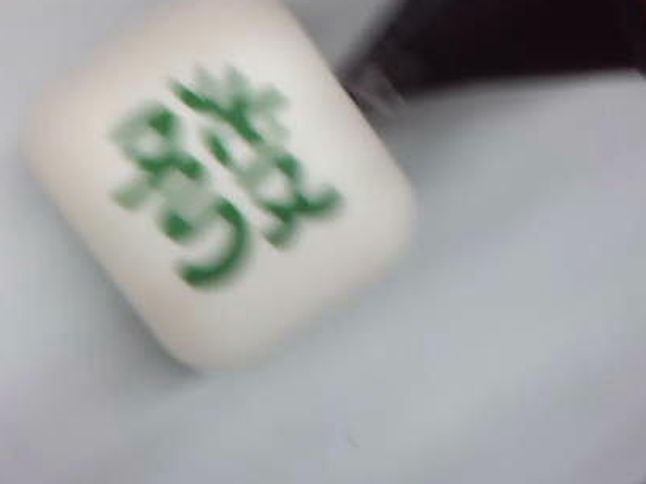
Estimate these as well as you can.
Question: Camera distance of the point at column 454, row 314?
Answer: 27.7 cm

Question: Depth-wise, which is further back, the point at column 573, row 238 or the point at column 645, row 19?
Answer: the point at column 573, row 238

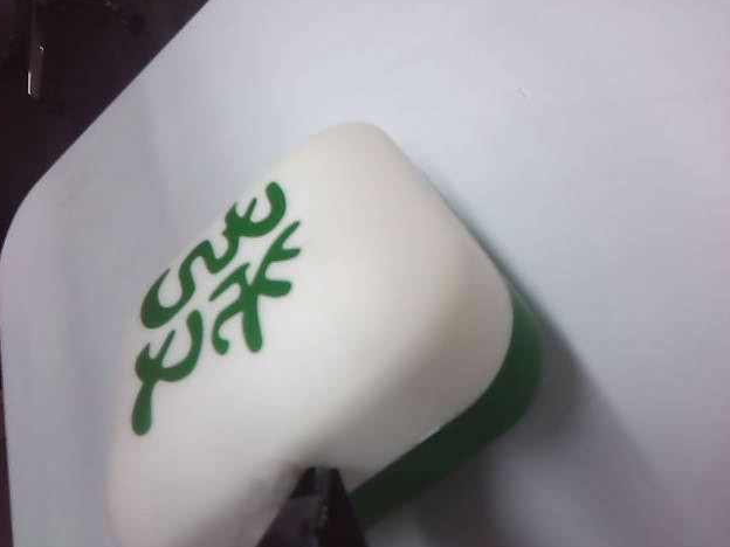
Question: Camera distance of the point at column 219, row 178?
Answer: 23.3 cm

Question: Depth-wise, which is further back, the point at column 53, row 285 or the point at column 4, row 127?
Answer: the point at column 4, row 127

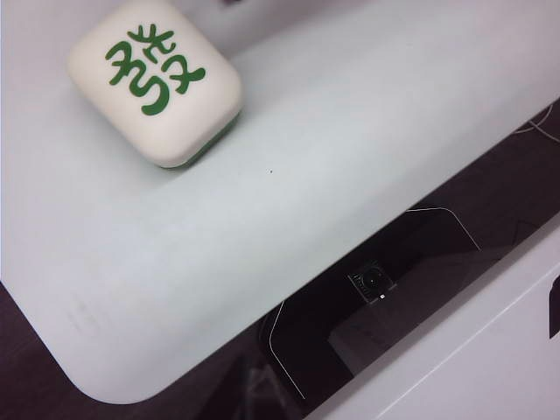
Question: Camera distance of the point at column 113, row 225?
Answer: 30.2 cm

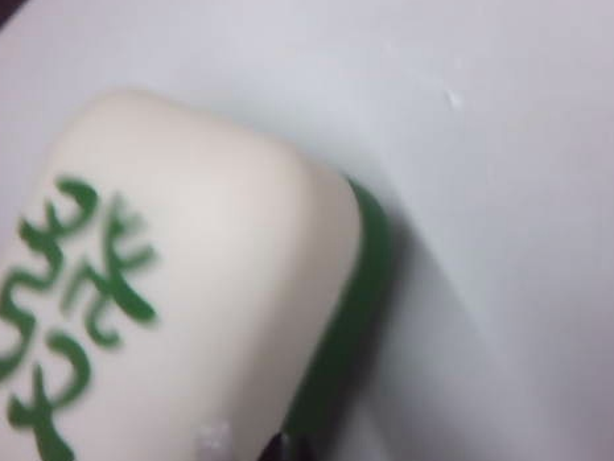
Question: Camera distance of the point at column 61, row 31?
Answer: 26.0 cm

